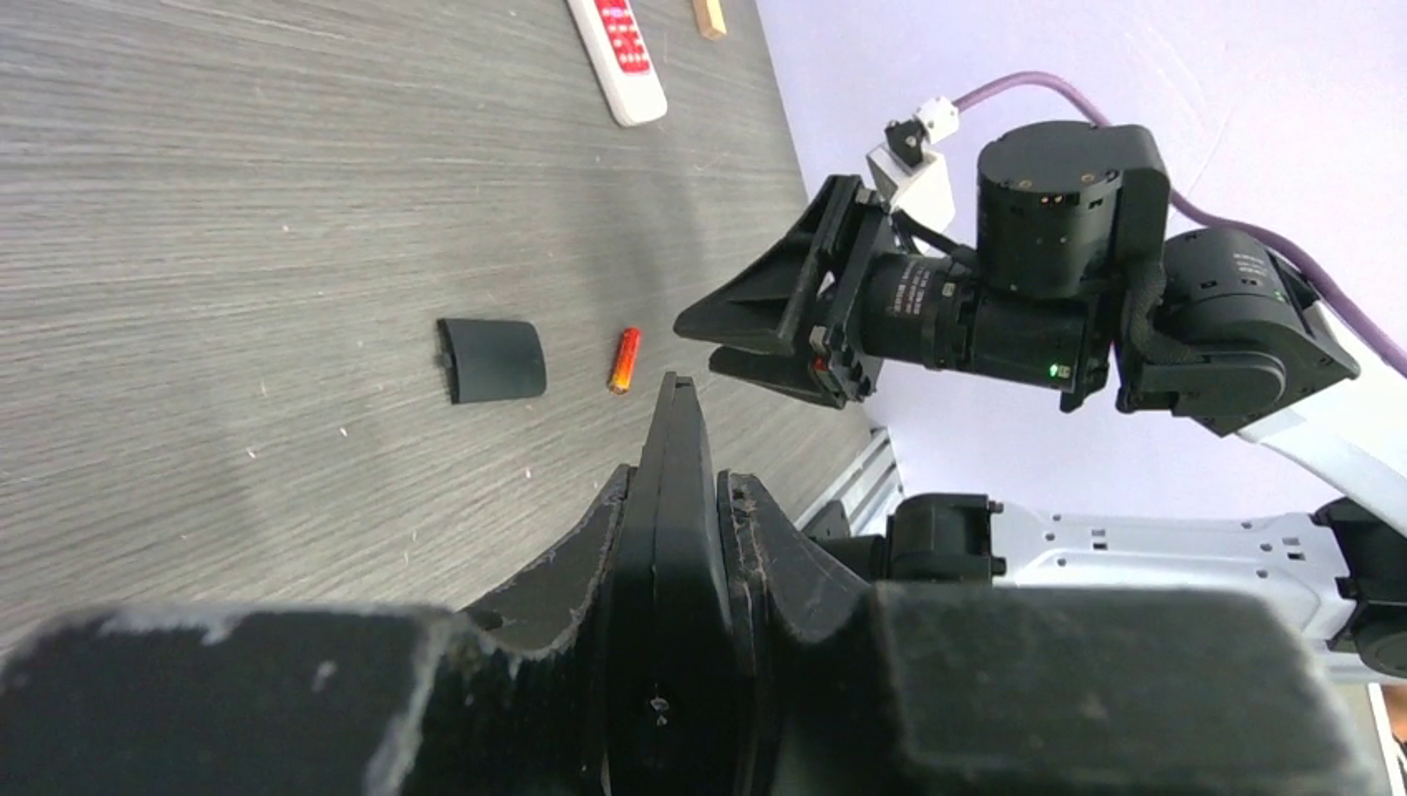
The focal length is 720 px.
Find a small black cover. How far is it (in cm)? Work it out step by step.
Pixel: (495, 364)
Opposite edges: (489, 321), (497, 400)
Span in pixels = √((497 − 489)² + (400 − 321)²) = 79 px
True span ≈ 3.7 cm
Distance from the camera = focal length × true span ÷ span in pixels = 720 × 3.7 ÷ 79 = 33.7 cm
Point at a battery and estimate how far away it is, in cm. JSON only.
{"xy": [623, 372], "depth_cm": 41.7}
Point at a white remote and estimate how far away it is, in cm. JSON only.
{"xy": [642, 87], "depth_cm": 48.2}
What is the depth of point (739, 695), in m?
0.075
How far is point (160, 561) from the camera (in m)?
0.212
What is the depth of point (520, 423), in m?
0.347
